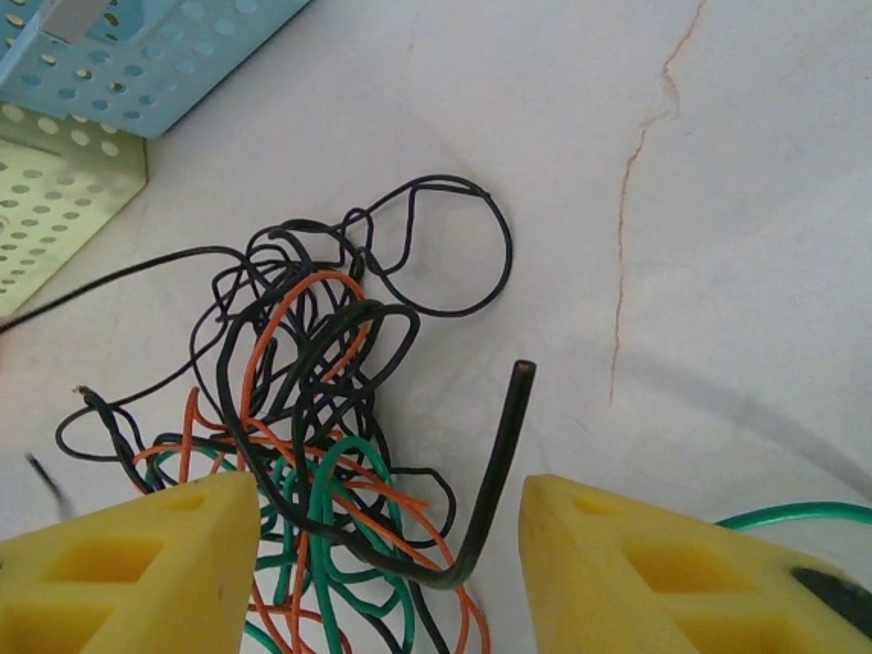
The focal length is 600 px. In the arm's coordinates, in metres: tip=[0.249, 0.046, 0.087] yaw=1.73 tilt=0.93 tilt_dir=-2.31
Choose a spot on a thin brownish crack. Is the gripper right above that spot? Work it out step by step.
Thin brownish crack: at (670, 89)
Where the gripper would land: (581, 470)
Error right in the image ≈ 0.031 m
Error up in the image ≈ 0.095 m
Image right, in the arm's axes = (cos(yaw), sin(yaw)) = (cos(1.73), sin(1.73)) = (-0.159, 0.987)
Image up, in the arm's axes = (-sin(yaw), cos(yaw)) = (-0.987, -0.159)
Move = error right × image right + error up × image up = 0.031 × (-0.159, 0.987) + 0.095 × (-0.987, -0.159) = (-0.099, 0.015) m
Goal = tip + move = (0.249, 0.046) + (-0.099, 0.015) = (0.150, 0.061) m
Length of the move = √((-0.099)² + 0.015²) = 0.100 m
Lined up (within 0.02 m)? 0.100 ≥ 0.02, so no
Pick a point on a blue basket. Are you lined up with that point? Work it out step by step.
Blue basket: at (115, 22)
Where the gripper would land: (581, 470)
Error right in the image ≈ -0.238 m
Error up in the image ≈ 0.226 m
Image right, in the arm's axes = (cos(yaw), sin(yaw)) = (cos(1.73), sin(1.73)) = (-0.159, 0.987)
Image up, in the arm's axes = (-sin(yaw), cos(yaw)) = (-0.987, -0.159)
Move = error right × image right + error up × image up = -0.238 × (-0.159, 0.987) + 0.226 × (-0.987, -0.159) = (-0.185, -0.271) m
Goal = tip + move = (0.249, 0.046) + (-0.185, -0.271) = (0.064, -0.225) m
Length of the move = √((-0.185)² + (-0.271)²) = 0.328 m
Lined up (within 0.02 m)? 0.328 ≥ 0.02, so no
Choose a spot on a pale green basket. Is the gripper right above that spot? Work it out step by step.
Pale green basket: at (6, 188)
Where the gripper would land: (581, 470)
Error right in the image ≈ -0.247 m
Error up in the image ≈ 0.119 m
Image right, in the arm's axes = (cos(yaw), sin(yaw)) = (cos(1.73), sin(1.73)) = (-0.159, 0.987)
Image up, in the arm's axes = (-sin(yaw), cos(yaw)) = (-0.987, -0.159)
Move = error right × image right + error up × image up = -0.247 × (-0.159, 0.987) + 0.119 × (-0.987, -0.159) = (-0.078, -0.263) m
Goal = tip + move = (0.249, 0.046) + (-0.078, -0.263) = (0.171, -0.217) m
Length of the move = √((-0.078)² + (-0.263)²) = 0.274 m
Lined up (within 0.02 m)? 0.274 ≥ 0.02, so no
